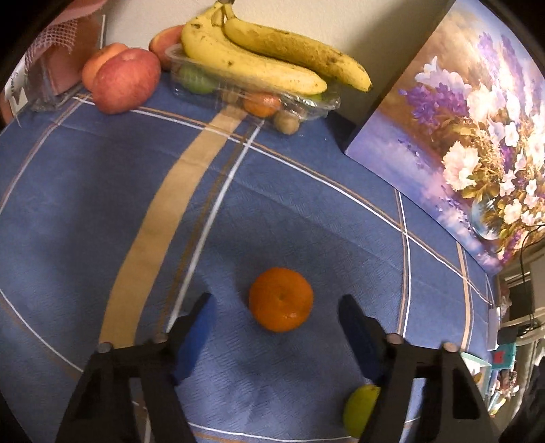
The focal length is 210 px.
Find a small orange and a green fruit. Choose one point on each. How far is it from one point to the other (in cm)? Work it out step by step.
Small orange: at (281, 294), depth ≈ 11.2 cm
Green fruit: at (358, 408), depth ≈ 10.6 cm
Offset in the image plane ≈ 10.8 cm
Depth offset = 11.2 - 10.6 = 0.6 cm
Total distance = sqrt(offset in the image plane^2 + depth offset^2) = sqrt(10.8^2 + 0.6^2) = 10.8 cm
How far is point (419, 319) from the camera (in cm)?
18.0
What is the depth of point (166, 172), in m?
0.14
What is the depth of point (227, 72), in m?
0.14
